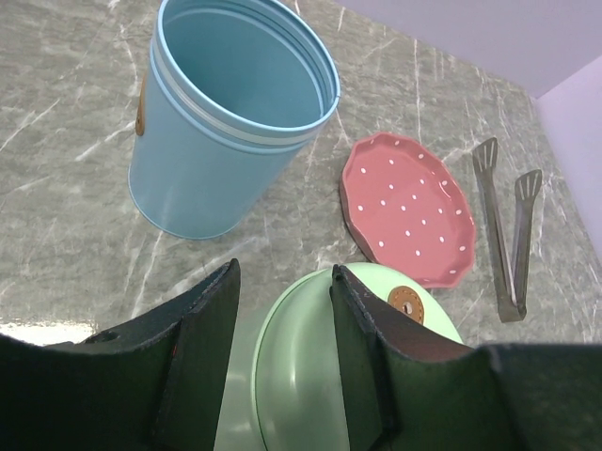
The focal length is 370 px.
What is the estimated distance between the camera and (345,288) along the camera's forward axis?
11.5cm

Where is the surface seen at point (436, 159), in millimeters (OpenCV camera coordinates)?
(178, -89, 476)

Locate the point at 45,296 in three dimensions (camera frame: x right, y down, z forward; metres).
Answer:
(-0.170, 0.046, 0.243)

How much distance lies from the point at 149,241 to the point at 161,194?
49 millimetres

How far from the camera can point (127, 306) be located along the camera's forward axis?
0.867 feet

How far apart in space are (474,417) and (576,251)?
73.0cm

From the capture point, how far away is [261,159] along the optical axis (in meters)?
0.209

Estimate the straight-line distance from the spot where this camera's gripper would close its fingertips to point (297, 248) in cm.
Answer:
20.3

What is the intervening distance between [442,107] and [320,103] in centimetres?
41.6

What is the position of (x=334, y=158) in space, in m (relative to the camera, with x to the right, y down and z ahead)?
(0.040, -0.080, 0.422)

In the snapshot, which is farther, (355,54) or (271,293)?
(355,54)

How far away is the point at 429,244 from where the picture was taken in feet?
1.404

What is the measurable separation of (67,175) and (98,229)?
0.049 m

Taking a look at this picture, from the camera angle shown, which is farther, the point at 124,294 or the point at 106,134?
the point at 106,134

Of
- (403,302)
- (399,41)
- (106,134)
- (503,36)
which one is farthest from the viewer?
(503,36)

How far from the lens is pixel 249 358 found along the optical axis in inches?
5.80

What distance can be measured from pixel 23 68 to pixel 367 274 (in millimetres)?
320

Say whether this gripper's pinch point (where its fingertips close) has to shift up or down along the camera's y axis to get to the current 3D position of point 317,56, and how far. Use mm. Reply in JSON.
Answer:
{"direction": "up", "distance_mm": 128}

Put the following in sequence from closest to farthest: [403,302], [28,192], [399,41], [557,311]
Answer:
[403,302]
[28,192]
[557,311]
[399,41]

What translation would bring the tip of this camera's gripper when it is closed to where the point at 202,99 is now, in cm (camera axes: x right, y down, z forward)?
(-4.0, -7.8, 2.4)

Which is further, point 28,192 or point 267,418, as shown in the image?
point 28,192

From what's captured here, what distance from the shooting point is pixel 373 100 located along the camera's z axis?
0.502 meters

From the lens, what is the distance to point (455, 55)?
0.678 meters

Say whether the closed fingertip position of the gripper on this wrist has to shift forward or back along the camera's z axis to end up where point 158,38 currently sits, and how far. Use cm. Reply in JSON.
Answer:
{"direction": "forward", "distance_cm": 2.6}

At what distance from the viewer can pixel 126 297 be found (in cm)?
26.6

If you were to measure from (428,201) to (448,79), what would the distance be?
0.296 m

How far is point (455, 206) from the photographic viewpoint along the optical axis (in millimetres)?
473
